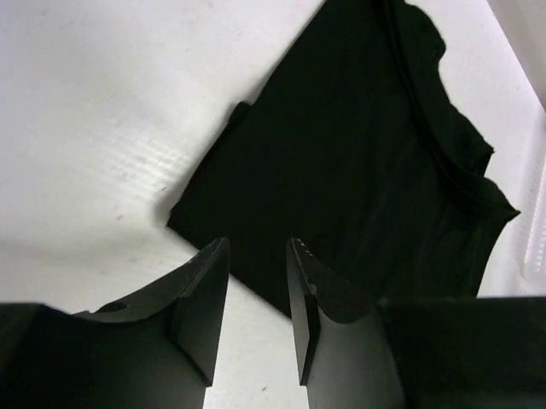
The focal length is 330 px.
Looking at pixel column 469, row 30 and pixel column 304, row 36, what sits nearer the lens is pixel column 304, row 36.
Looking at pixel column 328, row 297 and pixel column 150, row 16, what sits nearer the lens is pixel column 328, row 297.
Looking at pixel column 114, row 273 and pixel column 488, row 198, what sits nearer the lens is pixel column 114, row 273.
The depth of pixel column 140, row 65 is 17.7 centimetres.
The distance of pixel column 469, row 30 from pixel column 140, row 65 is about 39.8 centimetres.
distance from pixel column 150, row 16 to pixel column 328, row 297 is roughly 17.7 centimetres
